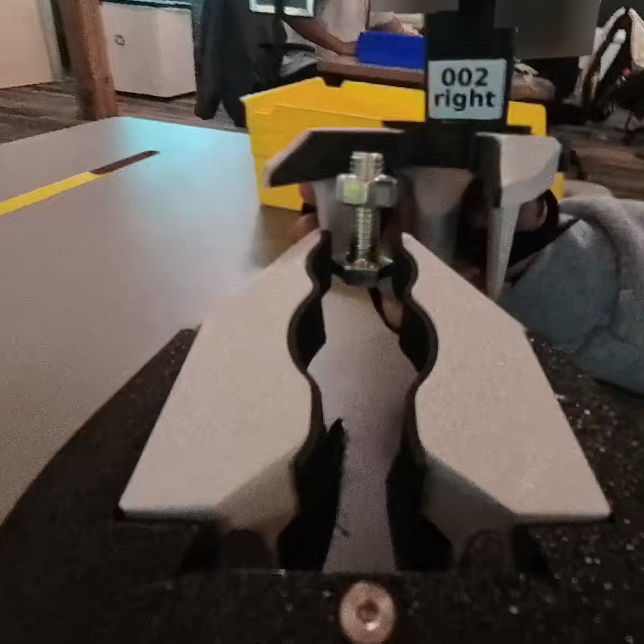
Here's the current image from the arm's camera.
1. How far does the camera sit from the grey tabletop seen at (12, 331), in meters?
Approximately 0.296 meters.
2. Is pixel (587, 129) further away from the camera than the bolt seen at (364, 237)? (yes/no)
Yes.
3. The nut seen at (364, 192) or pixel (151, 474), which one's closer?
Pixel (151, 474).
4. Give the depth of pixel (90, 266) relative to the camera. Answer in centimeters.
Approximately 36.6 centimeters.
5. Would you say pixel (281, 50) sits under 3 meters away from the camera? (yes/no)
Yes.
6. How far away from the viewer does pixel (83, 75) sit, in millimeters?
Approximately 3224 millimeters.
